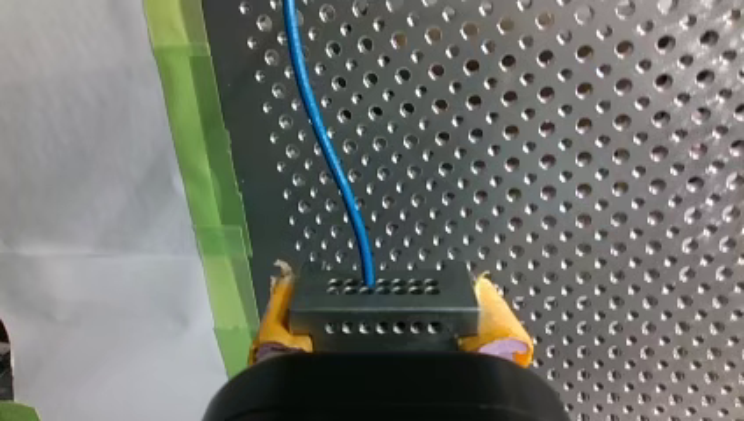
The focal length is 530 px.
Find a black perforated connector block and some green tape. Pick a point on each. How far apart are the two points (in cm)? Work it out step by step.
Black perforated connector block: pixel (406, 314), depth ≈ 11.7 cm
Green tape: pixel (200, 181), depth ≈ 37.5 cm
Difference in the image plane ≈ 14.0 cm
Depth difference = 37.5 - 11.7 = 25.8 cm
Straight-line distance = √(difference in the image plane² + depth difference²) = √(14.0² + 25.8²) = 29.4 cm
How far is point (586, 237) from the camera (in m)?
0.33
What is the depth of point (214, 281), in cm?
41.1
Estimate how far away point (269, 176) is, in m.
0.36
